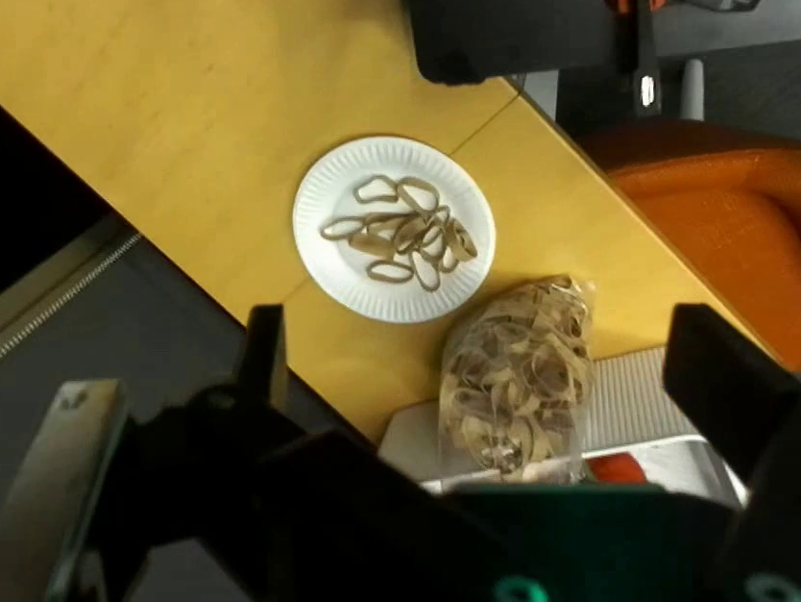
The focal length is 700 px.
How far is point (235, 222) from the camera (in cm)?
85.0
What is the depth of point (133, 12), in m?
0.76
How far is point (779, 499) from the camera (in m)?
0.08
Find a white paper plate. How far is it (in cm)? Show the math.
Position in the image: (326, 269)
Edges: (301, 183), (486, 276)
Apparent span = sqrt((486 - 301)^2 + (276 - 183)^2) = 207 px
Physical span ≈ 23.1 cm
Depth = focal length * physical span / apparent span = 700 * 23.1 / 207 = 78.1 cm
